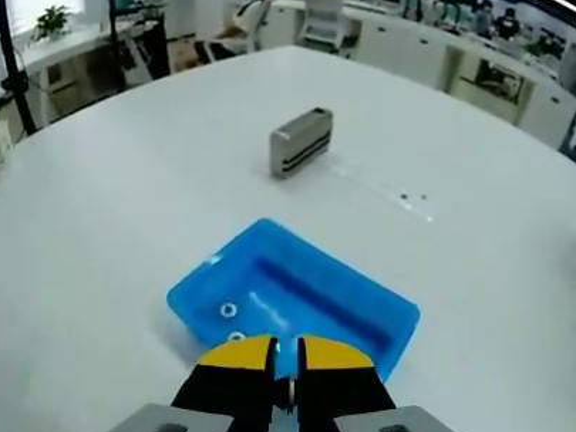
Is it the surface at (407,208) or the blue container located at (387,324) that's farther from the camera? Ranking the surface at (407,208) and the blue container located at (387,324) by depth, the farther comes out as the surface at (407,208).
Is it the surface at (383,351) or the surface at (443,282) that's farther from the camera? Ranking the surface at (383,351) and the surface at (443,282) by depth, the farther comes out as the surface at (443,282).
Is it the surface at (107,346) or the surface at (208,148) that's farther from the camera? Ranking the surface at (107,346) and the surface at (208,148) by depth, the farther comes out as the surface at (208,148).
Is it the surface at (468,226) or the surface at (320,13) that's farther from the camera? Ranking the surface at (468,226) and the surface at (320,13) by depth, the farther comes out as the surface at (320,13).
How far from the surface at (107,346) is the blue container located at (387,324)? The blue container located at (387,324) and the surface at (107,346) sit about 25.3 cm from each other.
